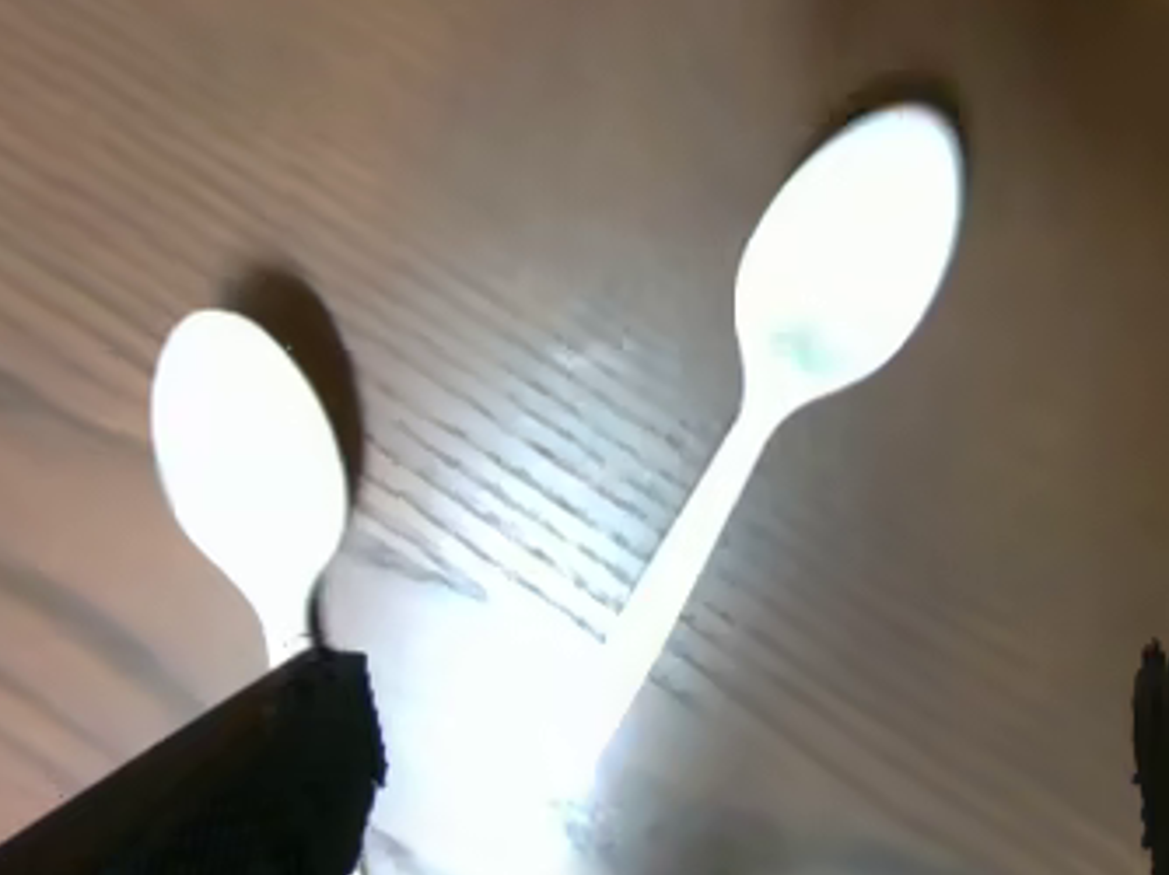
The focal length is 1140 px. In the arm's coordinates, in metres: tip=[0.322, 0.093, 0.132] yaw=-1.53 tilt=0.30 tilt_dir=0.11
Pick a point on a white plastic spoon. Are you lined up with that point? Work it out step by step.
White plastic spoon: pixel (841, 260)
Where the gripper would land: (752, 367)
Error right in the picture ≈ 0.017 m
Error up in the picture ≈ 0.023 m
Picture right, in the arm's axes = (cos(yaw), sin(yaw)) = (cos(-1.53), sin(-1.53)) = (0.041, -0.999)
Picture up, in the arm's axes = (-sin(yaw), cos(yaw)) = (0.999, 0.041)
Move = error right * picture right + error up * picture up = 0.017 * (0.041, -0.999) + 0.023 * (0.999, 0.041) = (0.024, -0.016) m
Goal = tip + move = (0.322, 0.093) + (0.024, -0.016) = (0.346, 0.077) m
Distance to move = sqrt(0.024^2 + (-0.016)^2) = 0.029 m
Lined up (within 0.02 m)? 0.029 >= 0.02, so no
